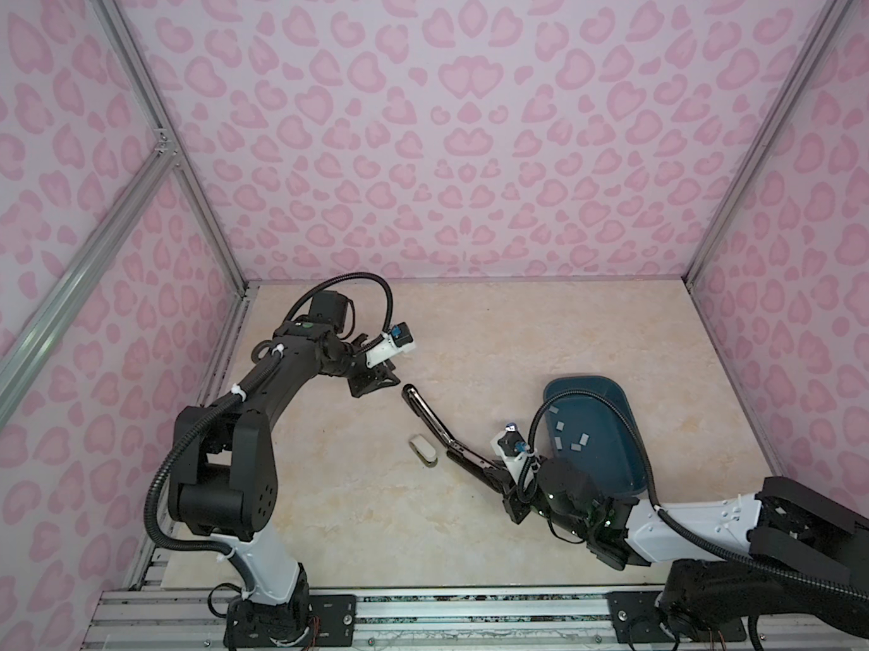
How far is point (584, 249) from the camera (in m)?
1.199
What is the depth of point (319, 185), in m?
1.056
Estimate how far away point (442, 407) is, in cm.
100.6
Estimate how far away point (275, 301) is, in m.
1.203
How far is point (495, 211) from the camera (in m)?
1.111
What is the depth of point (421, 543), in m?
0.828
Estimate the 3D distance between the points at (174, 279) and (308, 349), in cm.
54.4
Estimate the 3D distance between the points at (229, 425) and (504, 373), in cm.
65.5
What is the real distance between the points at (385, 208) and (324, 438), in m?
0.532
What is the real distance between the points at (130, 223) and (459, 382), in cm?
68.2
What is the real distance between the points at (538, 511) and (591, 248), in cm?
71.2
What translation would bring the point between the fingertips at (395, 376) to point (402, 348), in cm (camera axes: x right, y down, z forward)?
2.1, -5.7, -9.3
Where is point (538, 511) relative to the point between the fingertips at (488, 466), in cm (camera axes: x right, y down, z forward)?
6.6, 3.4, -11.5
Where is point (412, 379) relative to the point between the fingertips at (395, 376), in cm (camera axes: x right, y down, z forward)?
2.3, 2.4, 14.1
